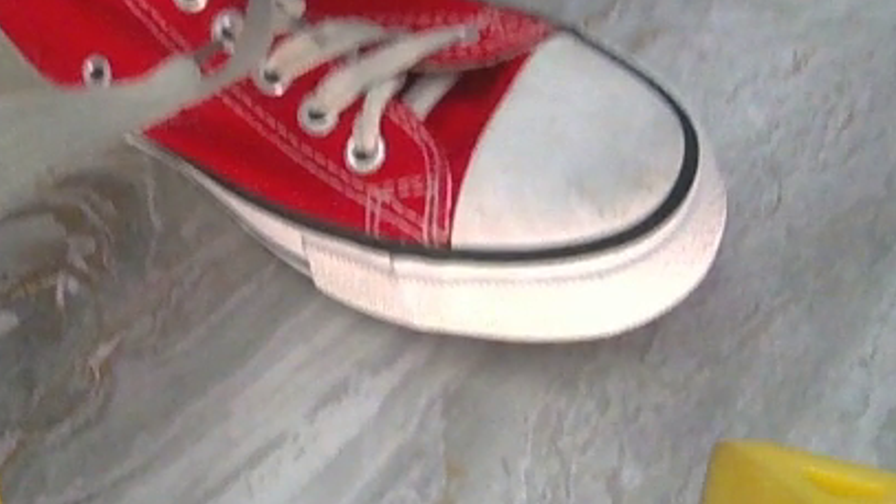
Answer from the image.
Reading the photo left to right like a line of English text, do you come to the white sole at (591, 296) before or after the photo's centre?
after
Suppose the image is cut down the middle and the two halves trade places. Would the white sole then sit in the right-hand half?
no
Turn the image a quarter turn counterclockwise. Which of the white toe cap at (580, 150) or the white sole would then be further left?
the white toe cap
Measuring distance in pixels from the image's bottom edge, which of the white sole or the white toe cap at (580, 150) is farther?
the white toe cap
